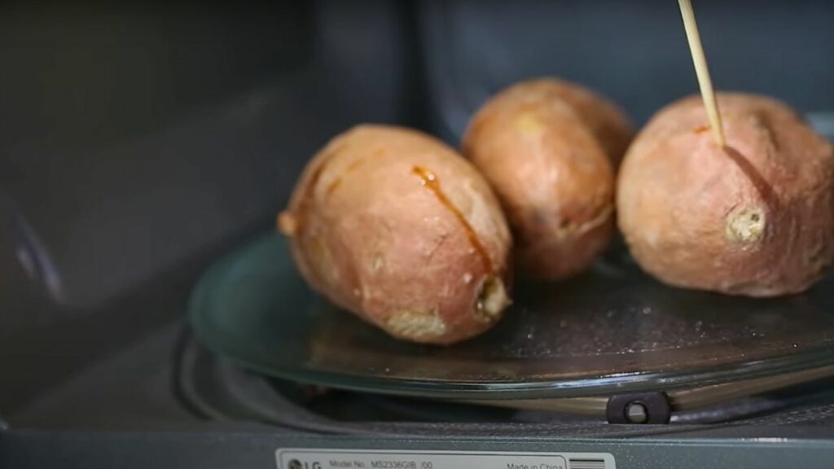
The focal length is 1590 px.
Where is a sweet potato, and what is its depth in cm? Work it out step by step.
Pixel: (401, 235)
Edge pixels: (310, 162), (500, 313)
Apparent size = √((500 - 310)² + (313 - 162)²) = 243 px
Physical size ≈ 8.2 cm
Distance from the camera = focal length · physical size / apparent size = 1590 · 8.2 / 243 = 53.7 cm
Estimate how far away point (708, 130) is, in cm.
53.2
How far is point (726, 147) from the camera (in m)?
0.526
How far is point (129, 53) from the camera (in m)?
0.621
